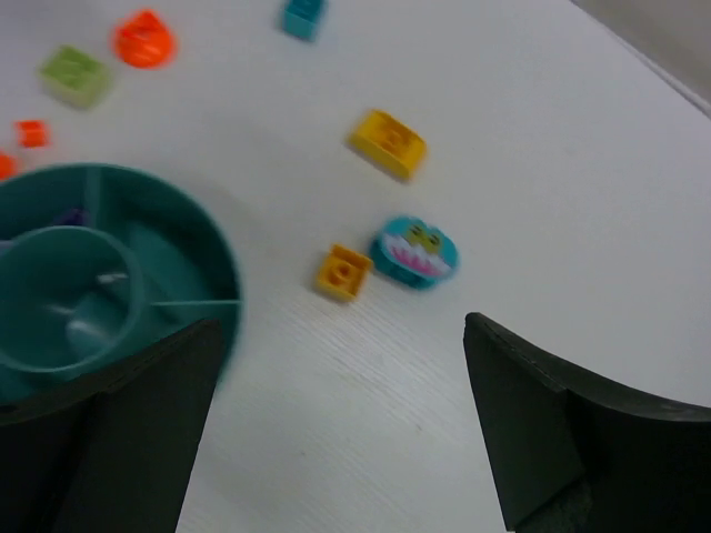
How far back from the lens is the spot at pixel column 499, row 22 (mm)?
441 mm

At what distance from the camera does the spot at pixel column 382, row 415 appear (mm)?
314 mm

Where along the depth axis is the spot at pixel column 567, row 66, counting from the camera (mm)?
446 mm

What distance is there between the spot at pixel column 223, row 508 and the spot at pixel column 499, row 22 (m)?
0.49 m

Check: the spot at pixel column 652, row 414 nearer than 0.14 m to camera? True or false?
true

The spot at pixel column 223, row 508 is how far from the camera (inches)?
11 in

